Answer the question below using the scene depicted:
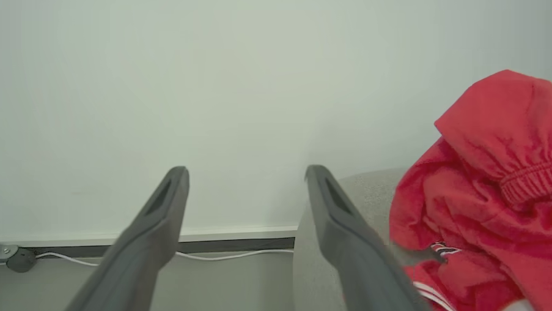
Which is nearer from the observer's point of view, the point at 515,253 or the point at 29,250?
the point at 515,253

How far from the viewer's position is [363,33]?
46.4 cm

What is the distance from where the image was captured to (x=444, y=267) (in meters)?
0.23

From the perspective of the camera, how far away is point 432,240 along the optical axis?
275 millimetres

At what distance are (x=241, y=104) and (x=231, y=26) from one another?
0.418 ft

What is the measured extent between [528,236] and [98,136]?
59.0cm

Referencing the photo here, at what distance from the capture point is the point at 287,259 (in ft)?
2.21

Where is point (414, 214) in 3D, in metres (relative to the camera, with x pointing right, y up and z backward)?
(0.122, -0.052, -0.286)

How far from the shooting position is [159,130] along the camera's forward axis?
1.742ft

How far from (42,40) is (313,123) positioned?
0.47 meters

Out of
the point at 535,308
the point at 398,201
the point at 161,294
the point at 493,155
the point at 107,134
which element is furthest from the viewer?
the point at 161,294

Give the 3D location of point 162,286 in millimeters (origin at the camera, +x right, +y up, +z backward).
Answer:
(-234, -273, -609)

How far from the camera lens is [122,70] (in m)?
0.47

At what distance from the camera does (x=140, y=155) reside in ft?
1.82

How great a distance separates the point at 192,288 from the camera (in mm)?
608

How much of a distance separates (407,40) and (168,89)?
14.95 inches

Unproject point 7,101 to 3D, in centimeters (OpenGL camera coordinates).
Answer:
(-47.5, 9.6, -47.2)

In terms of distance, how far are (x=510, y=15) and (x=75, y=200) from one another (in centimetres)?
82.9

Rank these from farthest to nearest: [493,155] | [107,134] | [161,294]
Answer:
[161,294]
[107,134]
[493,155]

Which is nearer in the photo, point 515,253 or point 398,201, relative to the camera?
point 515,253

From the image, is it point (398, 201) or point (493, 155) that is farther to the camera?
point (398, 201)

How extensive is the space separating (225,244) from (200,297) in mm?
125

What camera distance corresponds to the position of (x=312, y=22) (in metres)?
0.45
